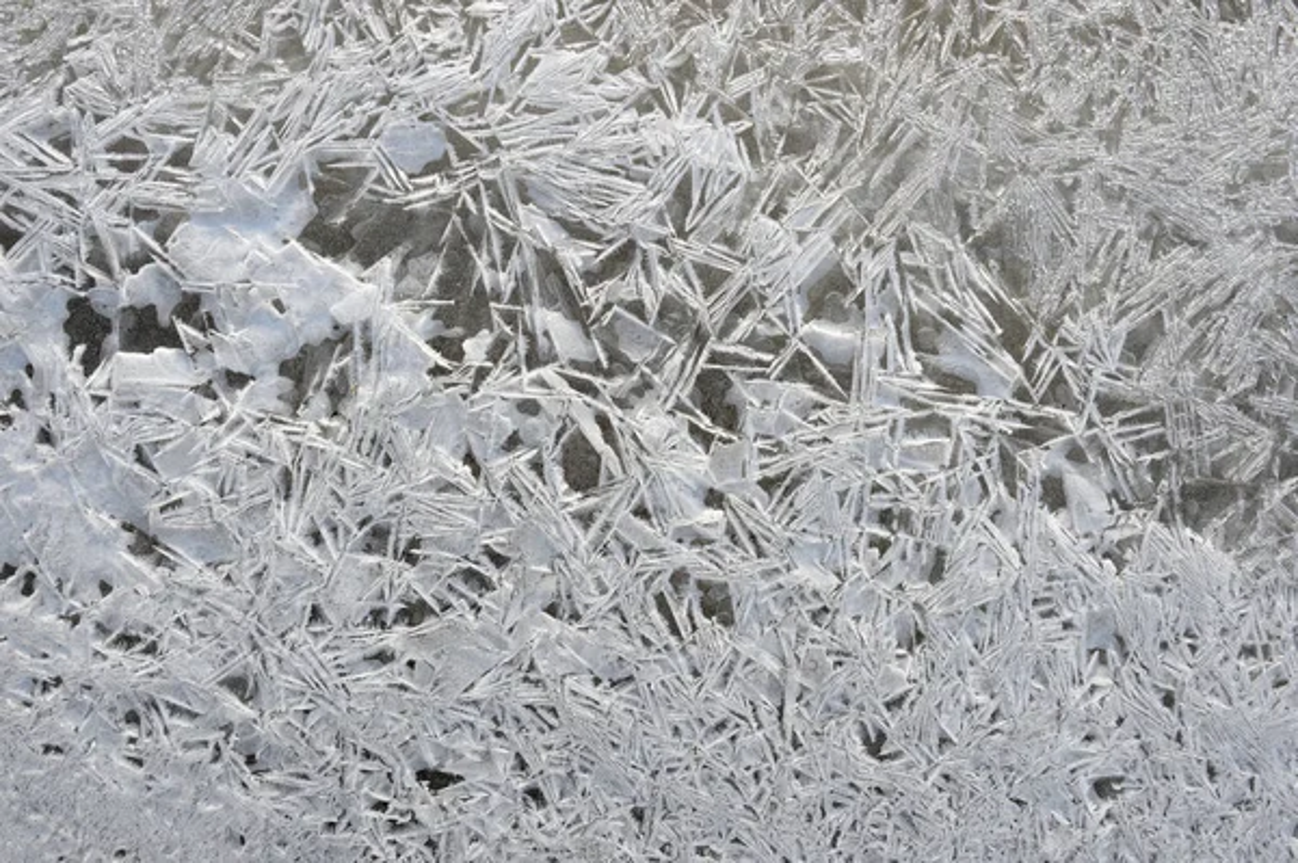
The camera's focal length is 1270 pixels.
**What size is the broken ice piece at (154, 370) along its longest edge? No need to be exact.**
Approx. 0.05 m

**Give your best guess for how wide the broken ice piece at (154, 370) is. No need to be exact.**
Approx. 0.02 m

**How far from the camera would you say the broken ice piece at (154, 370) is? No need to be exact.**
Approx. 0.75 m

